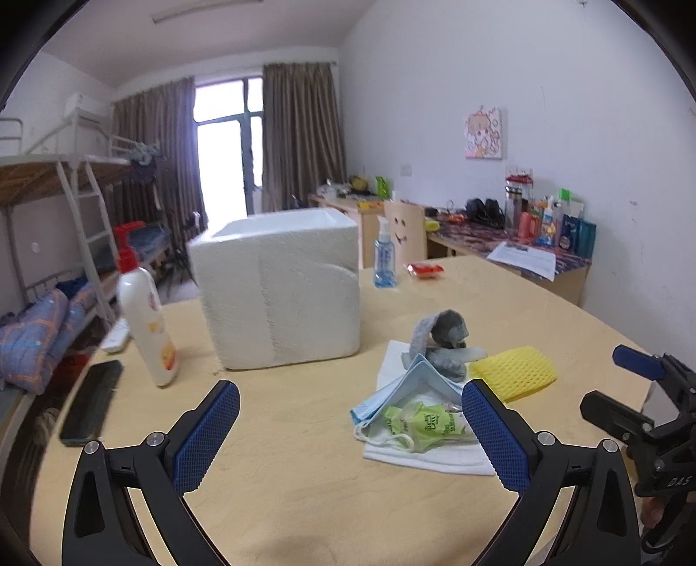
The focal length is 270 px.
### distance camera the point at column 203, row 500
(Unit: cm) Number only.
14.9

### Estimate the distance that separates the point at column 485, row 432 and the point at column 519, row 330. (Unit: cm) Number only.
34.9

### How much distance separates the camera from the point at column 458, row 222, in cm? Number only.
118.5

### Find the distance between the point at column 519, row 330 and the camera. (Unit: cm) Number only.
35.5

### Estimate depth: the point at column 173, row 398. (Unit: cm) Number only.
25.4

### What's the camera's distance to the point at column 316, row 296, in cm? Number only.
28.2

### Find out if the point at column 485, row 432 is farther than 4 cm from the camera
yes

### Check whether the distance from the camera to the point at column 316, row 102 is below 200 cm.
no

